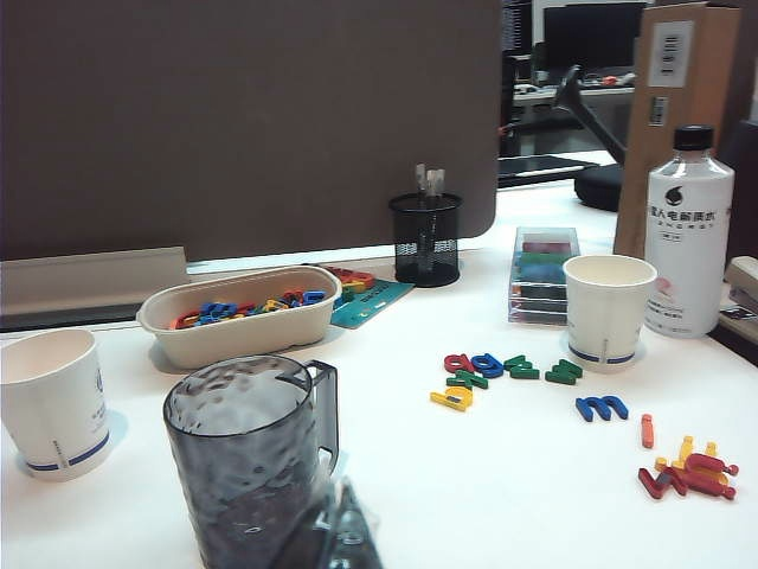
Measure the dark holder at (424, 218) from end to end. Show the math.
Real size ~ 11.4 cm
Edge pixels: (425, 196), (425, 286)
Size in the image = 286 - 196 = 90 px
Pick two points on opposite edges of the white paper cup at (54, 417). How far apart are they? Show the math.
Real size ~ 10.3 cm
Edge pixels: (42, 333), (63, 479)
Size in the image = sqrt((63 - 42)**2 + (479 - 333)**2) = 148 px
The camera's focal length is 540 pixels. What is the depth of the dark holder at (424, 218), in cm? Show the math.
Distance = focal length * real size / size in the image = 540 * 11.4 / 90 = 68.4 cm
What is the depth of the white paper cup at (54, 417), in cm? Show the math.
Distance = focal length * real size / size in the image = 540 * 10.3 / 148 = 37.6 cm
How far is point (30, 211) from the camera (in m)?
0.662
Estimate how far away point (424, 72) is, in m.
0.667
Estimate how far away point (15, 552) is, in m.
0.311
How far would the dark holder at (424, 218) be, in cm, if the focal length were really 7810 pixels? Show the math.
Distance = focal length * real size / size in the image = 7810 * 11.4 / 90 = 989.3 cm
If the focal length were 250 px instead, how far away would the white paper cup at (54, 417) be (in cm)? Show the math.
Distance = focal length * real size / size in the image = 250 * 10.3 / 148 = 17.4 cm
